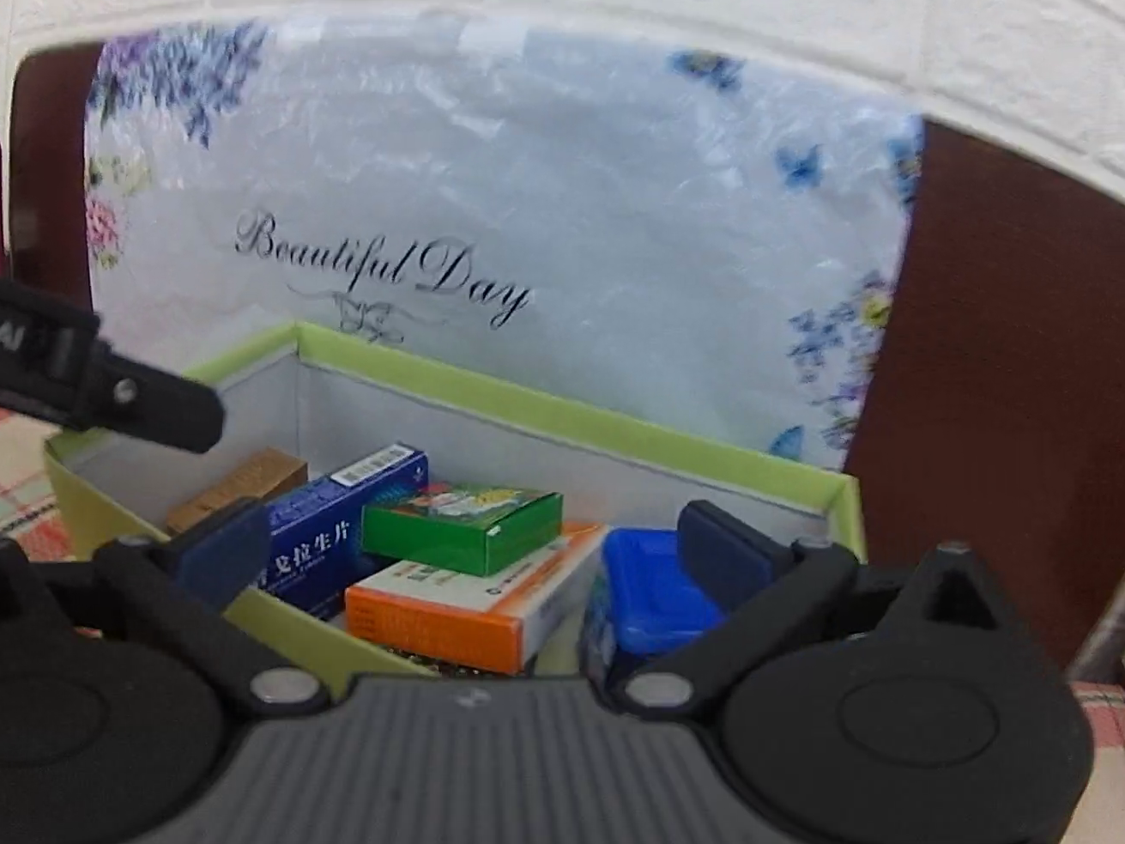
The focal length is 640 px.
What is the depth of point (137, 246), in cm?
37.6
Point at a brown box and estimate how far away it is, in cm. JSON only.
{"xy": [266, 475], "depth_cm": 29.8}
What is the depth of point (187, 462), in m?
0.26
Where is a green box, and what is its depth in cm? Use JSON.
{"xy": [471, 529], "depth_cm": 22.6}
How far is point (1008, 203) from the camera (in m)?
0.19
